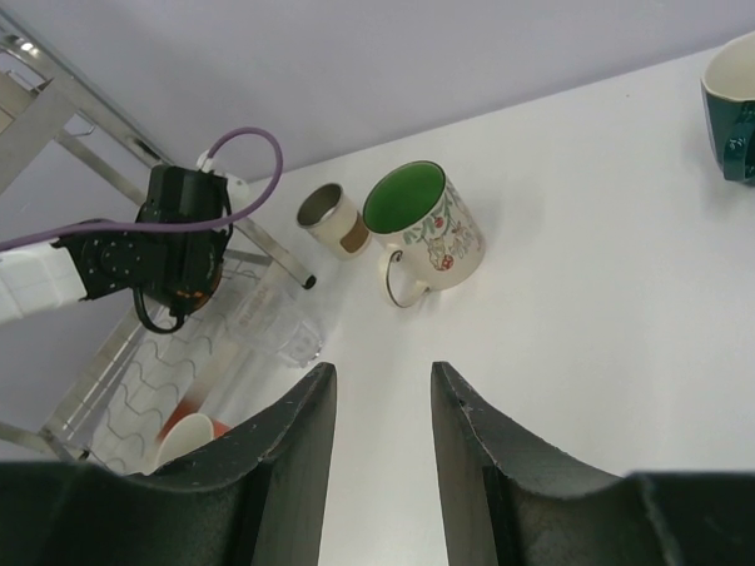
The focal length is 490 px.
Question: After turning the printed photo 360 degrees, which side of the green-inside mug at pixel (x=435, y=234) is the dark mug at pixel (x=749, y=80) on, left or right?
[1] left [2] right
Answer: 2

Question: Which way should the wrist shift in the image, left or right, to go from hovering above the dark mug at pixel (x=749, y=80) to hovering above the green-inside mug at pixel (x=435, y=234)?
[1] right [2] left
Answer: 2

